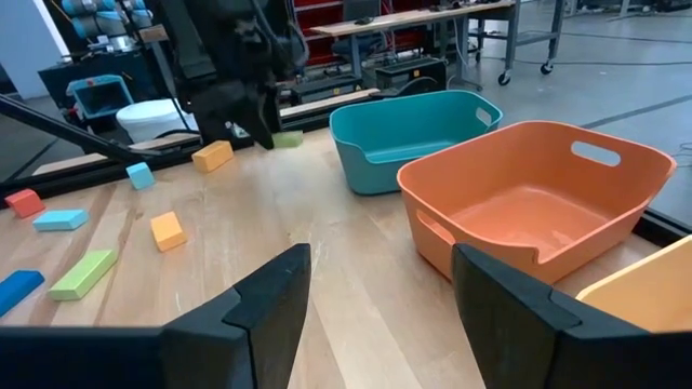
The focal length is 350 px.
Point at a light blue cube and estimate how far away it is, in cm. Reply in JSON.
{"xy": [56, 220], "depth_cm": 46.4}
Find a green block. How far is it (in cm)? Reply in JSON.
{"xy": [80, 279], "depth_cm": 35.3}
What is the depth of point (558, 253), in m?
0.248
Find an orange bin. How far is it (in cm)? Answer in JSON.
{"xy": [536, 192], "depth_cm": 39.5}
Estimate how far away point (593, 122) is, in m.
2.482
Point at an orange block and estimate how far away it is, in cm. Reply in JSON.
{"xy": [214, 155], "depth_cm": 57.3}
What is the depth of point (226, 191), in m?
0.507
